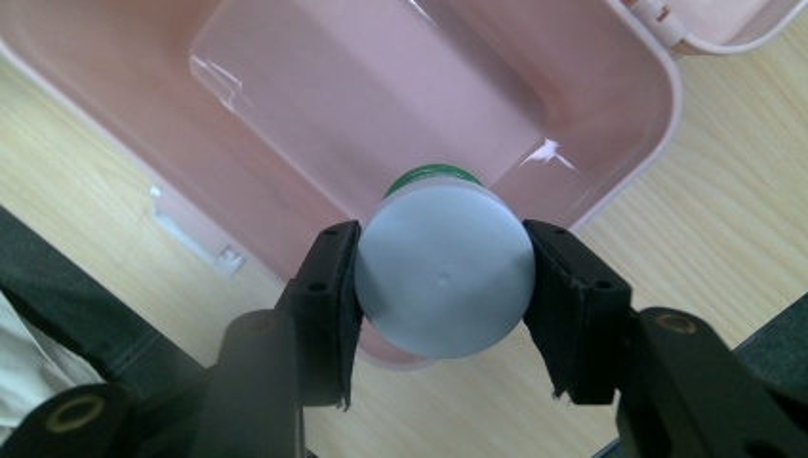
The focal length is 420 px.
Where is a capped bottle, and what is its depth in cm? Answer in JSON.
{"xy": [444, 271], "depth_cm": 8.9}
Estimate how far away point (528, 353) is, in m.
0.31
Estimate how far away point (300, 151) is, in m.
0.28
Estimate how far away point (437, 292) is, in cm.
9.0
